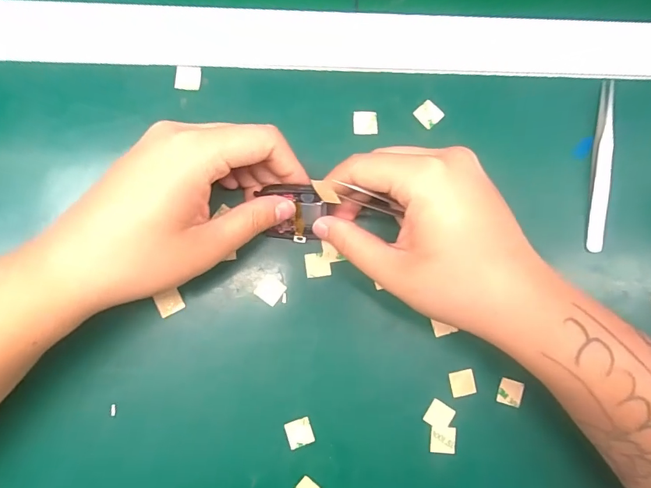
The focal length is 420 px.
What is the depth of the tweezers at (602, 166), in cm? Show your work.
Edge pixels: (608, 79), (594, 252)
Actual size across the view ≈ 11.7 cm
Size in the image = √((608 − 594)² + (252 − 79)²) = 174 px
Distance from the camera = focal length × actual size ÷ size in the image = 420 × 11.7 ÷ 174 = 28.2 cm
